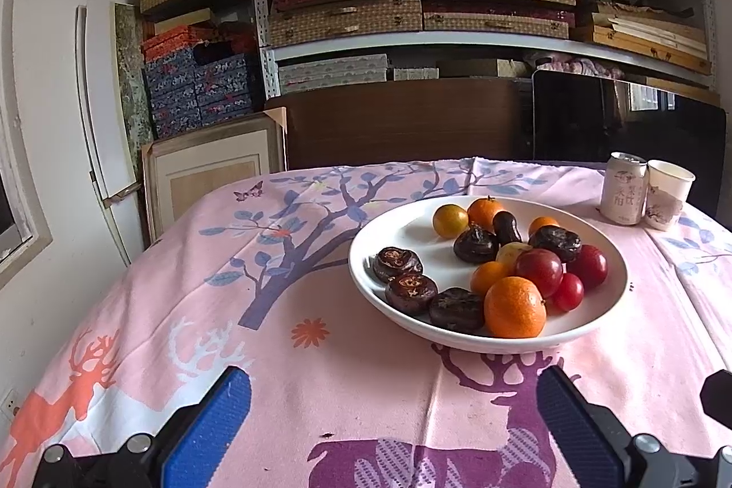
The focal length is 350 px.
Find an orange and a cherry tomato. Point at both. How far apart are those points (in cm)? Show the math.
Orange: at (513, 305), depth ≈ 21.4 cm
Cherry tomato: at (570, 291), depth ≈ 25.2 cm
Difference in the image plane ≈ 6.3 cm
Depth difference = 25.2 - 21.4 = 3.8 cm
Distance = √(difference in the image plane² + depth difference²) = √(6.3² + 3.8²) = 7.4 cm
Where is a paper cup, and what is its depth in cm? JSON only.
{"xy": [668, 181], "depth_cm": 33.8}
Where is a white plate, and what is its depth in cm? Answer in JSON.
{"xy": [405, 228], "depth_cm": 38.2}
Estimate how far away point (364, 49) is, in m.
1.079
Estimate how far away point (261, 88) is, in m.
1.144
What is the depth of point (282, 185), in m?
0.573
